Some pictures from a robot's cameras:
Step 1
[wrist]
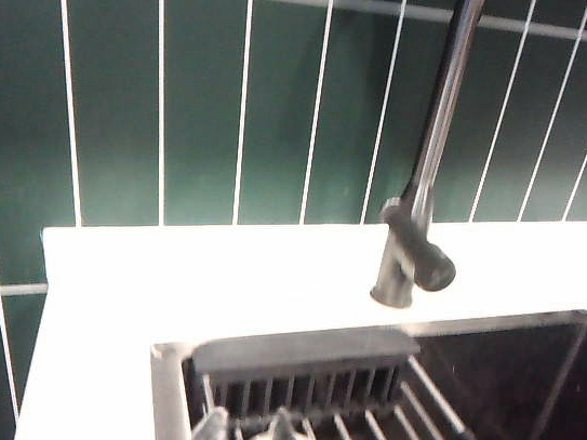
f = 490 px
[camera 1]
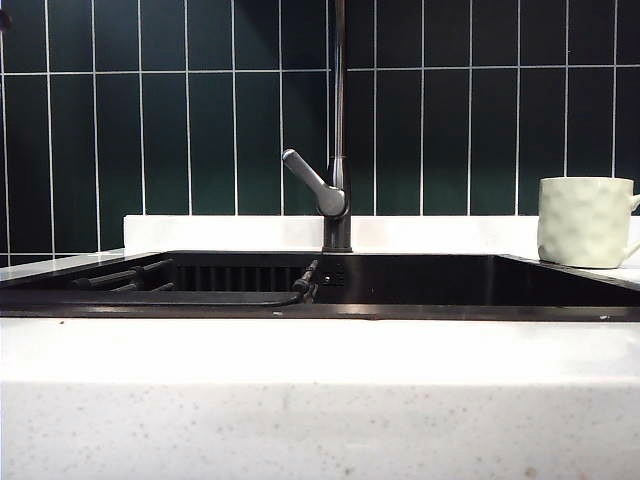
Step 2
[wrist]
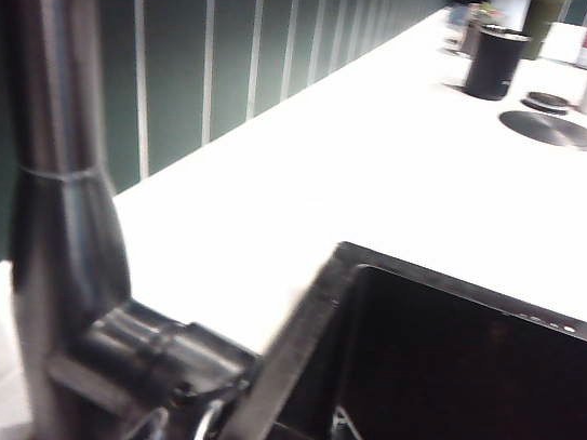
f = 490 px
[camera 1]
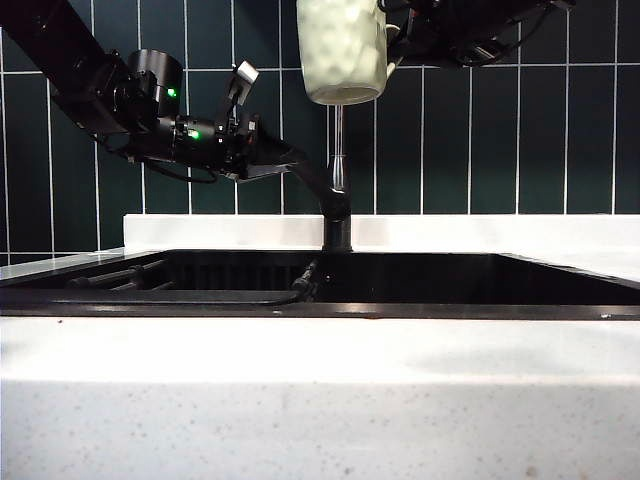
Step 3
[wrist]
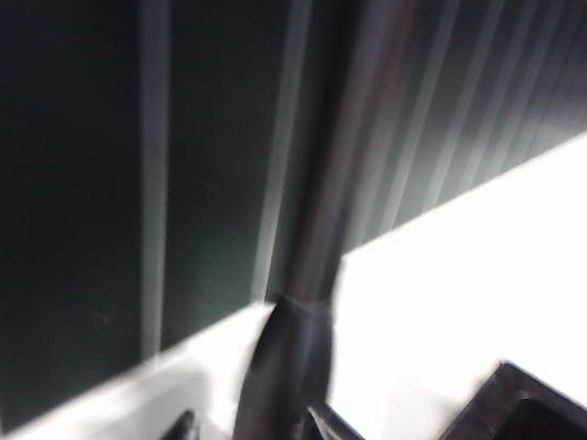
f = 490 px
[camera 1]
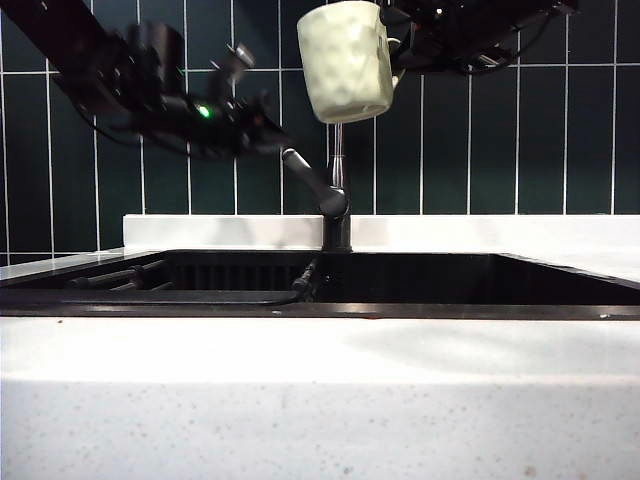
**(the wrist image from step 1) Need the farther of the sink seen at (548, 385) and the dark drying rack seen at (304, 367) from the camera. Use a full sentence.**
Of the two, the sink seen at (548, 385) and the dark drying rack seen at (304, 367), the farther is the sink.

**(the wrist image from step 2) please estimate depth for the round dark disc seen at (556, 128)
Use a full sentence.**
Seen from the camera, the round dark disc seen at (556, 128) lies at a depth of 76.8 cm.

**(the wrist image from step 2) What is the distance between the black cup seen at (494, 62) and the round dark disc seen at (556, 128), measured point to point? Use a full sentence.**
The direct distance between the black cup seen at (494, 62) and the round dark disc seen at (556, 128) works out to 15.3 cm.

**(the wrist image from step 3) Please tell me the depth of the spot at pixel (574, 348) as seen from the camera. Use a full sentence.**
The range from the camera to the spot at pixel (574, 348) is 42.4 cm.

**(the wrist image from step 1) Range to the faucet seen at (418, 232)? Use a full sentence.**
The faucet seen at (418, 232) has a depth from the camera of 44.2 cm.

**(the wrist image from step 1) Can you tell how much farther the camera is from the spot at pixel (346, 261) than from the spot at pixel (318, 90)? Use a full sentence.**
The extra depth of the spot at pixel (346, 261) over the spot at pixel (318, 90) is 9.8 cm.

